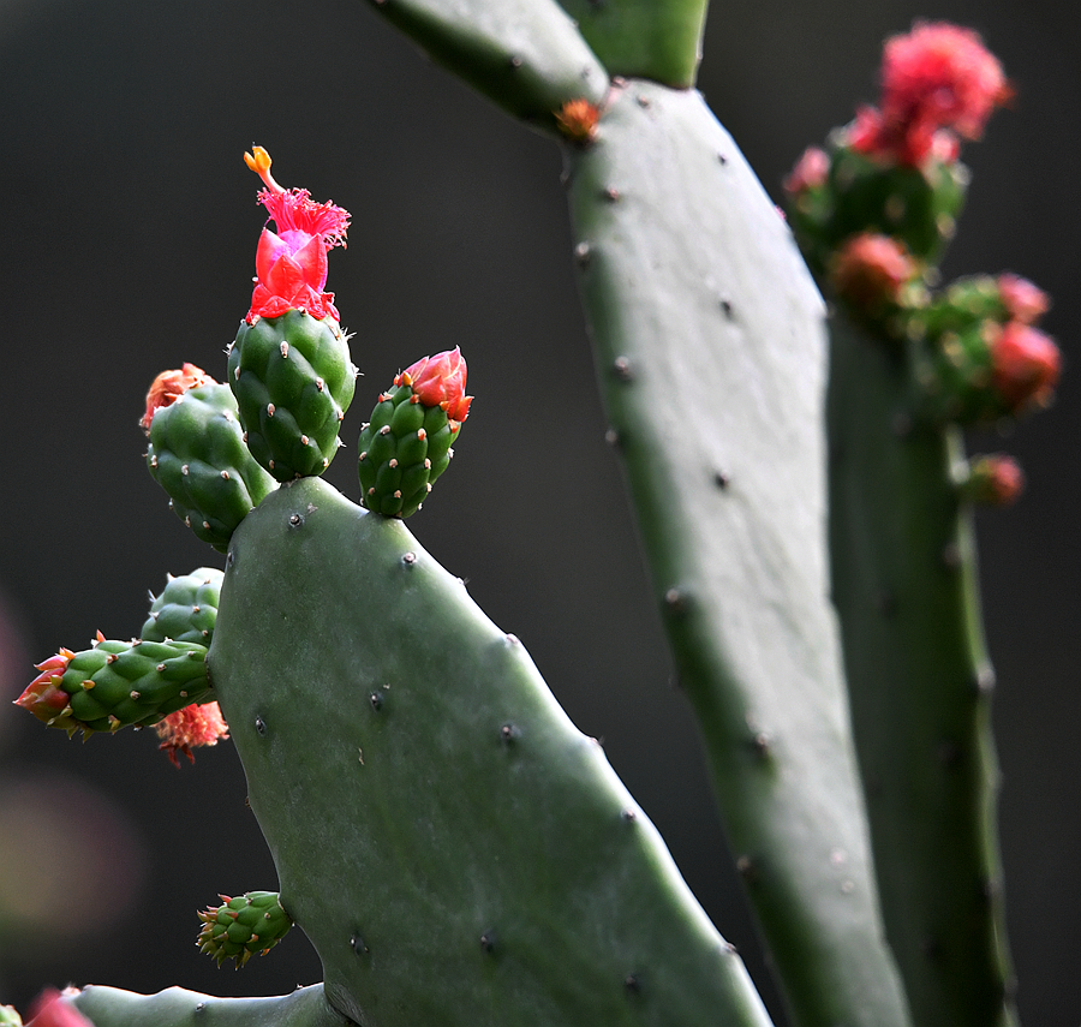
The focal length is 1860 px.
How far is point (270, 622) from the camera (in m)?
0.48
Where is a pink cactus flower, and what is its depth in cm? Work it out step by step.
Position in the image: (293, 249)
Opposite edges: (261, 147), (298, 309)
Apparent size = sqrt((298 - 261)**2 + (309 - 147)**2) = 166 px
True size ~ 4.4 cm
Distance = focal length * true size / apparent size = 1860 * 4.4 / 166 = 49.3 cm
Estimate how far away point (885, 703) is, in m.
0.35
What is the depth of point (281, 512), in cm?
48.7
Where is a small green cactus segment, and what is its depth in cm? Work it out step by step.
Position in the image: (120, 685)
Opposite edges: (19, 704), (204, 668)
Apparent size = sqrt((204 - 19)**2 + (704 - 668)**2) = 188 px
True size ~ 5.0 cm
Distance = focal length * true size / apparent size = 1860 * 5.0 / 188 = 49.5 cm
